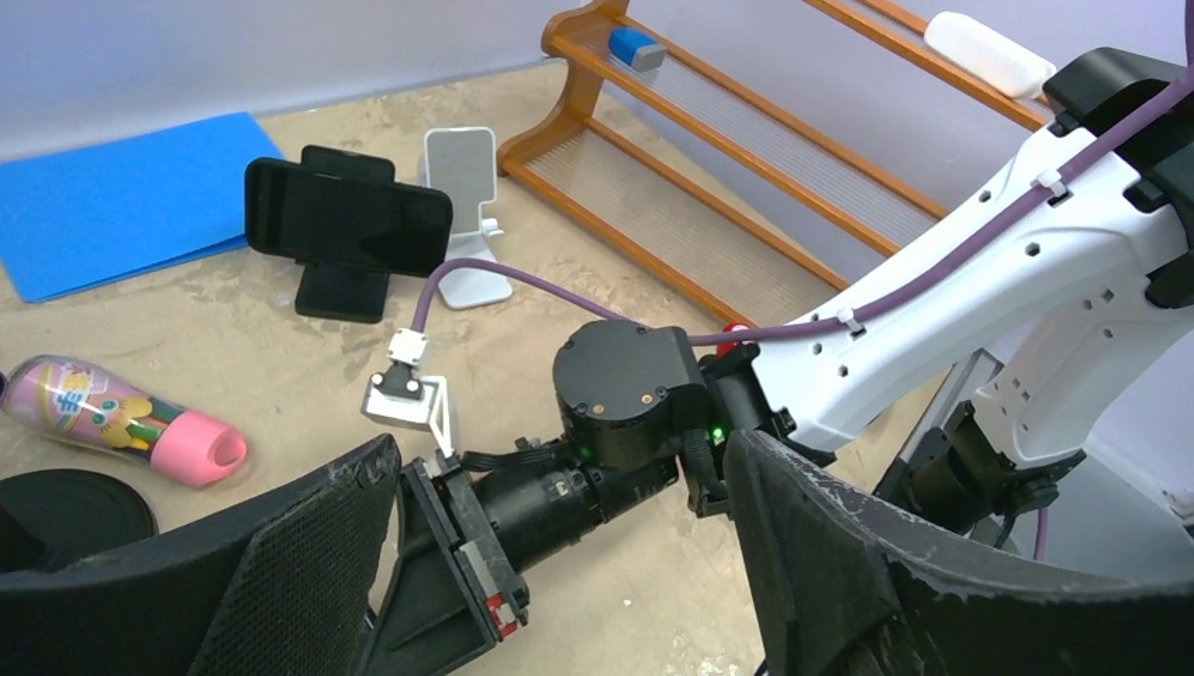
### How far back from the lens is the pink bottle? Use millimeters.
approximately 359 millimetres

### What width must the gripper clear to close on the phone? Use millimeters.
approximately 71 millimetres

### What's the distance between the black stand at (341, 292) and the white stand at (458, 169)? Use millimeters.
approximately 146 millimetres

